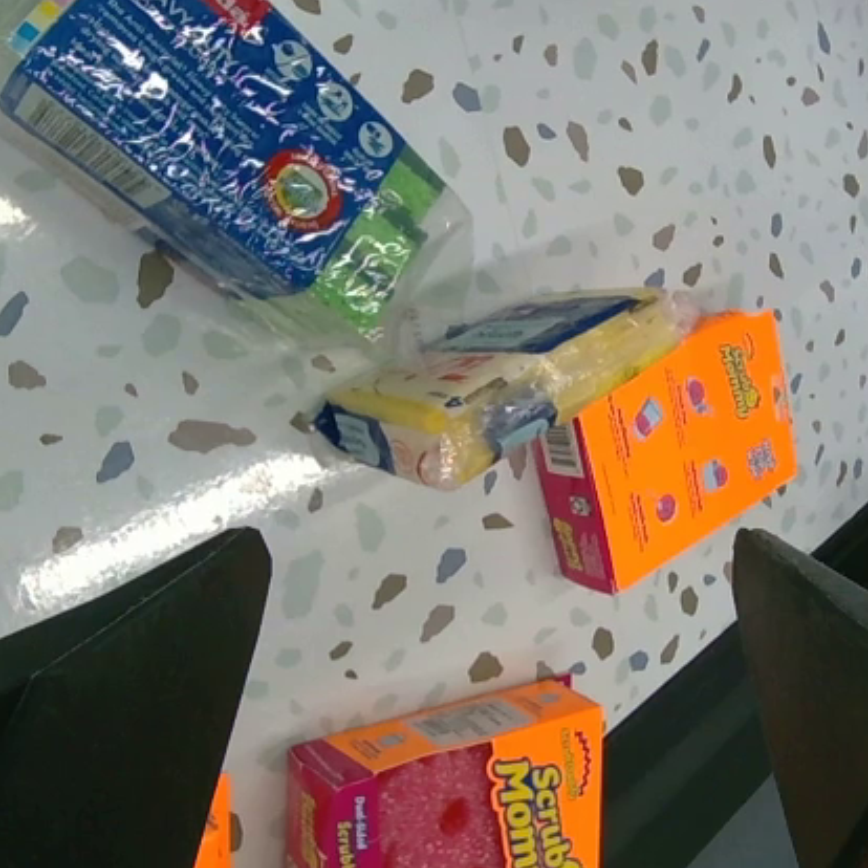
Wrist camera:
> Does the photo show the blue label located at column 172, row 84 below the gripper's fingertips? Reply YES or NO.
NO.
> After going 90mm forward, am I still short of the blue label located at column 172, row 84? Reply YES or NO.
YES
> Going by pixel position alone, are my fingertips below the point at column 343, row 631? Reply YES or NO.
NO.
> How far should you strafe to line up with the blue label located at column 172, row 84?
Maybe 91mm to the left.
